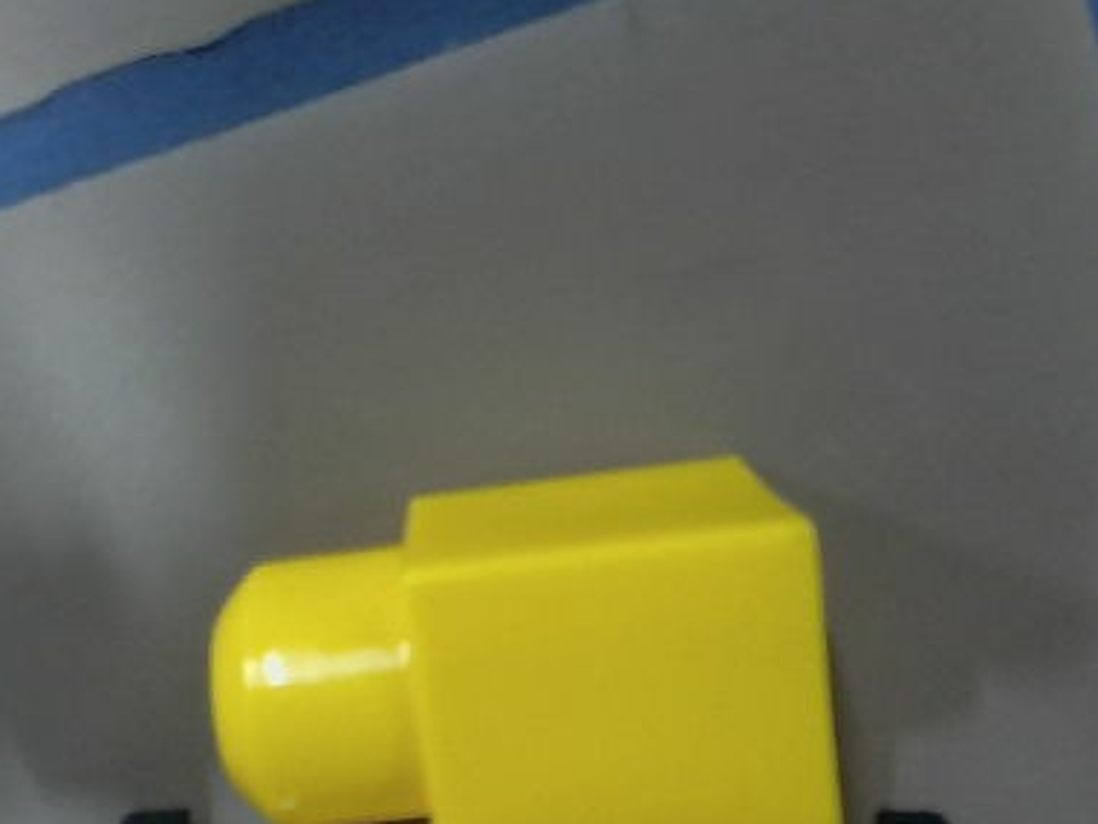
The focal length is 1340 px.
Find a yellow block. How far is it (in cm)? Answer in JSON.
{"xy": [579, 683], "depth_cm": 12.4}
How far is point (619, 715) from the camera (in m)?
0.125
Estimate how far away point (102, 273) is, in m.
0.149
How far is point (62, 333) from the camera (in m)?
0.150
